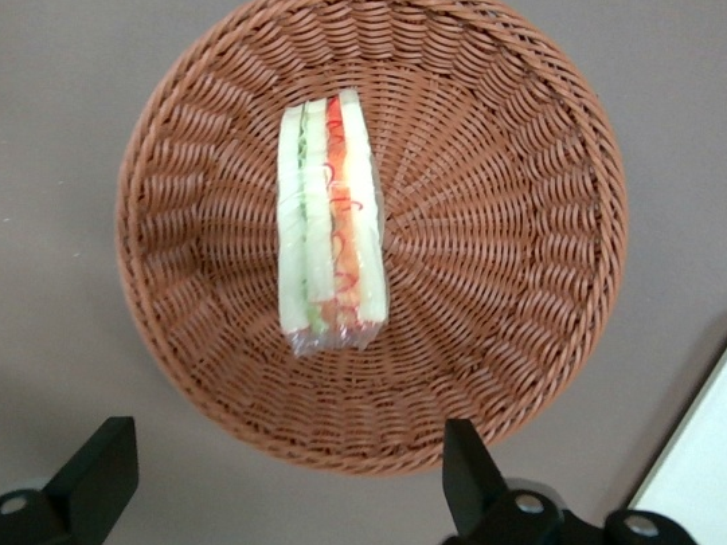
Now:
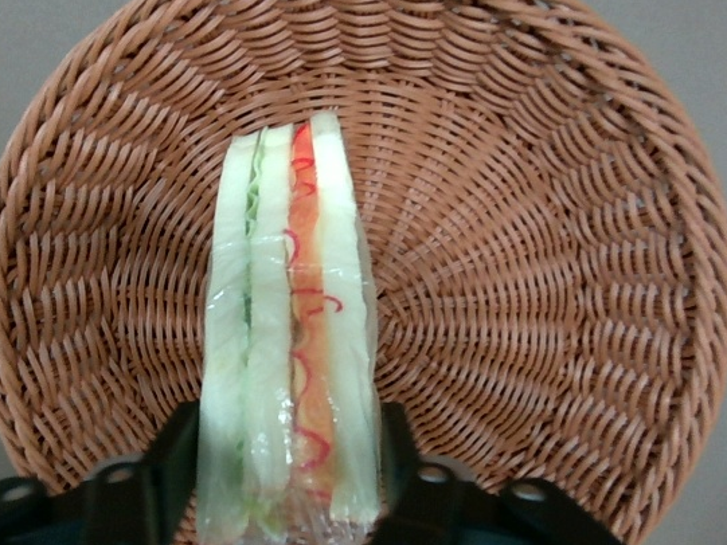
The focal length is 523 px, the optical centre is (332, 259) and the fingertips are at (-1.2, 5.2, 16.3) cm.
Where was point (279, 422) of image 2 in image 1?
[327, 264]
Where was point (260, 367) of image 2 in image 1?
[313, 236]
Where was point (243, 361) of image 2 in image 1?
[303, 238]
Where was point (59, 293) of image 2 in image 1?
[167, 218]
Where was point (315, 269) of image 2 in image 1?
[345, 185]
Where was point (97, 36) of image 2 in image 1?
[202, 41]
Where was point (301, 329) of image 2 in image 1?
[337, 220]
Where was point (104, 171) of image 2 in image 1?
[198, 133]
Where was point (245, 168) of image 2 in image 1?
[295, 127]
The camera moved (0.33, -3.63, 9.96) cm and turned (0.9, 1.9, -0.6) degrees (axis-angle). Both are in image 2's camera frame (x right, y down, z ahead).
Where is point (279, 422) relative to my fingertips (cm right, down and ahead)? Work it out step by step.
In image 1: (327, 264)
Lens distortion: small
Corrected for the turn = (327, 264) rotated by (-0.9, -1.9, 0.6) degrees = (310, 272)
Parallax in y = 272 - 422 = -150 px
Pixels from centre = 272 - 259 = 13 px
Depth = (focal length · move down - pixels from centre · move ahead) / parallax = (523 · (-3.63) - 13 · 9.96) / (-150) = (-1898.49 - 129.48) / (-150) = -2027.97 / (-150) = 13.5 cm
Right of the camera = (x - centre x) · depth / focal length = (279 - 332) · 13.5 / 523 = -1.4 cm
Down from the camera = (y - centre y) · depth / focal length = (422 - 259) · 13.5 / 523 = 4.2 cm
Offset = (right, down, depth) - fingertips = (-1.4, 4.2, 13.5) - (-1.2, 5.2, 16.3) = (-0.2, -1.0, -2.8) cm
Between the fingers? maybe
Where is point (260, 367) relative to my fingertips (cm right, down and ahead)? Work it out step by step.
In image 1: (313, 236)
Lens distortion: small
Corrected for the turn = (313, 236) rotated by (-0.9, -1.9, 0.6) degrees = (296, 244)
Parallax in y = 244 - 367 = -123 px
Pixels from centre = 244 - 259 = -15 px
Depth = (focal length · move down - pixels from centre · move ahead) / parallax = (523 · (-3.63) - (-15) · 9.96) / (-123) = (-1898.49 - (-149.4)) / (-123) = -1749.09 / (-123) = 14.2 cm
Right of the camera = (x - centre x) · depth / focal length = (260 - 332) · 14.2 / 523 = -2.0 cm
Down from the camera = (y - centre y) · depth / focal length = (367 - 259) · 14.2 / 523 = 2.9 cm
Offset = (right, down, depth) - fingertips = (-2.0, 2.9, 14.2) - (-1.2, 5.2, 16.3) = (-0.8, -2.3, -2.1) cm
Between the fingers? no
